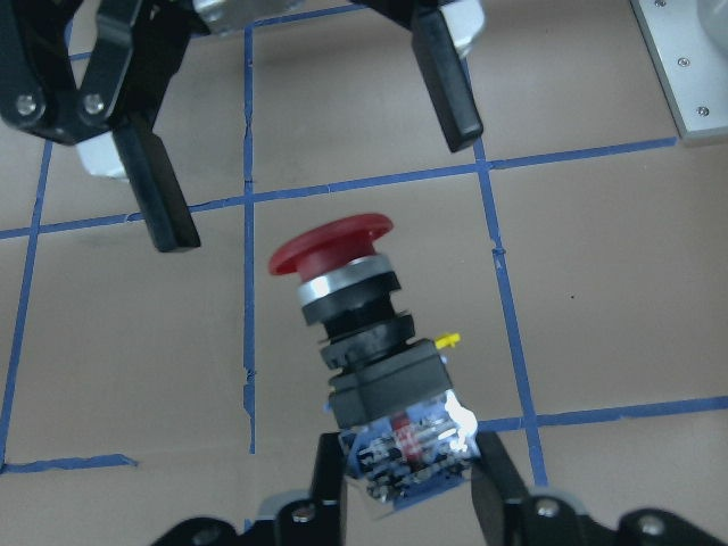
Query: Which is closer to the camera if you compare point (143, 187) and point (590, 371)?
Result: point (143, 187)
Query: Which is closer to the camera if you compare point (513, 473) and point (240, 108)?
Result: point (513, 473)
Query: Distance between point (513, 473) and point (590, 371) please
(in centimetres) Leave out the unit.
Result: 35
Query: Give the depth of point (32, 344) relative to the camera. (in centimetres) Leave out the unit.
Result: 51
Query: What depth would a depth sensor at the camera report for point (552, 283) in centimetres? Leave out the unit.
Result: 47
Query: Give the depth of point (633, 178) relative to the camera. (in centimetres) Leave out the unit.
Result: 50
